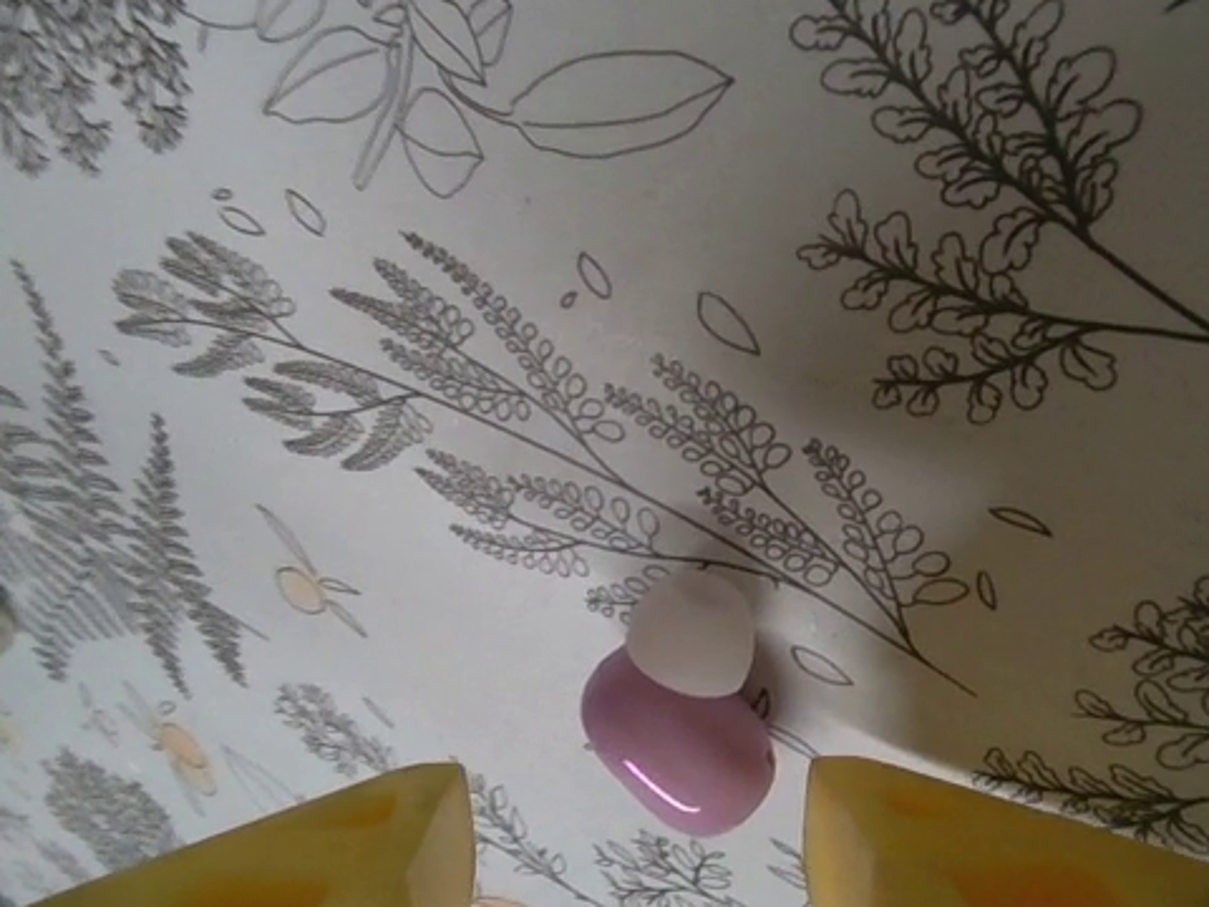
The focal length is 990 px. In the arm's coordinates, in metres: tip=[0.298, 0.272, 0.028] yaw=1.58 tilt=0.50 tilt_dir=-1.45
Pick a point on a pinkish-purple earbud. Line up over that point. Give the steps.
Pinkish-purple earbud: pixel (678, 744)
Spot straight below the gripper: (661, 770)
Error right in the picture ≈ 0.001 m
Error up in the picture ≈ 0.002 m
Picture right, in the arm's axes = (cos(yaw), sin(yaw)) = (cos(1.58), sin(1.58)) = (-0.009, 1.000)
Picture up, in the arm's axes = (-sin(yaw), cos(yaw)) = (-1.000, -0.009)
Move = error right × picture right + error up × picture up = 0.001 × (-0.009, 1.000) + 0.002 × (-1.000, -0.009) = (-0.002, 0.001) m
New position = tip + move = (0.298, 0.272) + (-0.002, 0.001) = (0.296, 0.273) m
Length of the move = √((-0.002)² + 0.001²) = 0.002 m
Lined up already (within 0.02 m)? 0.002 < 0.02, so yes
